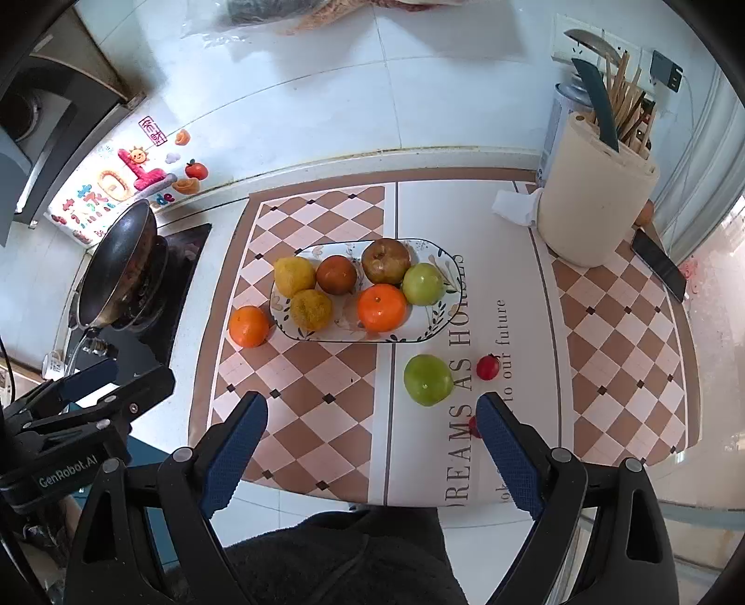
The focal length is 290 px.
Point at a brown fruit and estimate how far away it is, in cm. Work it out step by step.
Position in the image: (335, 274)
Endpoints: (316, 280), (356, 270)
Span in the image = √((356 - 316)² + (280 - 270)²) = 41 px
Real span ≈ 5.6 cm
Depth = focal length · real span / span in the image = 290 · 5.6 / 41 = 39.6 cm
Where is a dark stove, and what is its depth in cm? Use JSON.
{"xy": [140, 345], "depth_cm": 47.9}
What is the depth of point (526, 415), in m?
0.313
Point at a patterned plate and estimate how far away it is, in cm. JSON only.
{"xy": [423, 322], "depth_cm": 37.8}
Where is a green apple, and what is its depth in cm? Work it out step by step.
Position in the image: (428, 379)
Endpoints: (414, 356), (440, 400)
Span in the image = √((440 - 414)² + (400 - 356)²) = 51 px
Real span ≈ 5.9 cm
Depth = focal length · real span / span in the image = 290 · 5.9 / 51 = 33.5 cm
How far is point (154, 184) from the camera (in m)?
0.509
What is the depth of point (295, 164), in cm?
51.8
